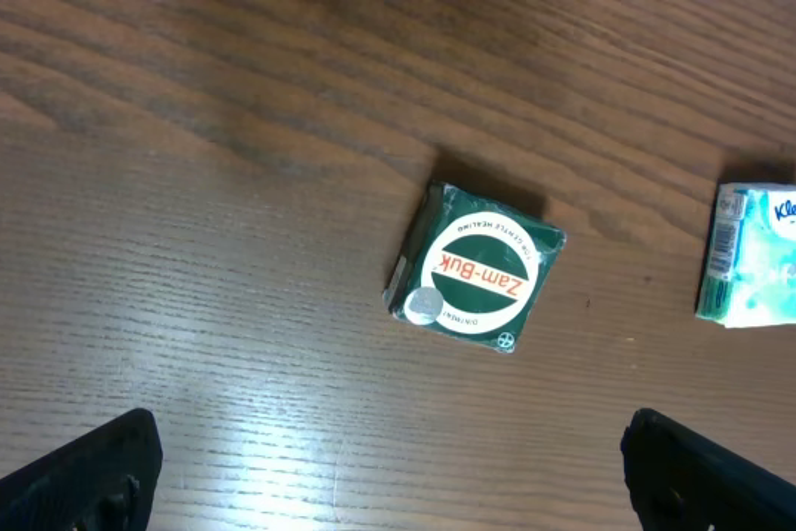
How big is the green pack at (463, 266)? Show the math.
True span ≈ 6.6 cm
Edges: (403, 242), (537, 296)
Span in pixels = √((537 - 403)² + (296 - 242)²) = 144 px
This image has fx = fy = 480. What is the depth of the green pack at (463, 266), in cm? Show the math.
Distance from the camera = focal length × true span / span in pixels = 480 × 6.6 / 144 = 22.0 cm
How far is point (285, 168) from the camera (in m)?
0.208
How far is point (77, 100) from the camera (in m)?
0.185
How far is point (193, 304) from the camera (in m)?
0.213
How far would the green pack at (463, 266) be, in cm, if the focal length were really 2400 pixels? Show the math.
Distance from the camera = focal length × true span / span in pixels = 2400 × 6.6 / 144 = 110.0 cm
